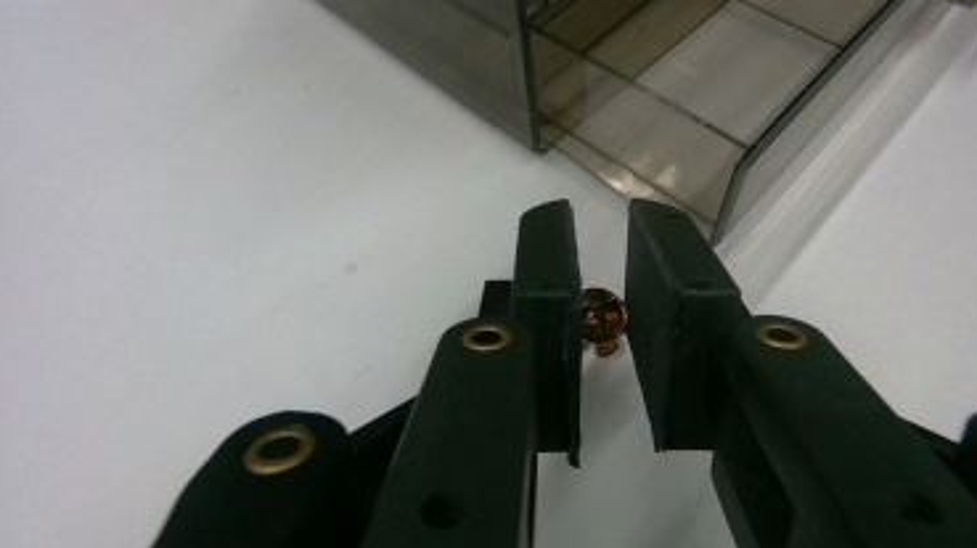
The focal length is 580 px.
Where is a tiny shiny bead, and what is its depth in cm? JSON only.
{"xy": [602, 319], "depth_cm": 9.6}
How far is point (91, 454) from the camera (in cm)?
11.6
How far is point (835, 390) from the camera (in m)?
0.06
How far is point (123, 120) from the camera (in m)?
0.17
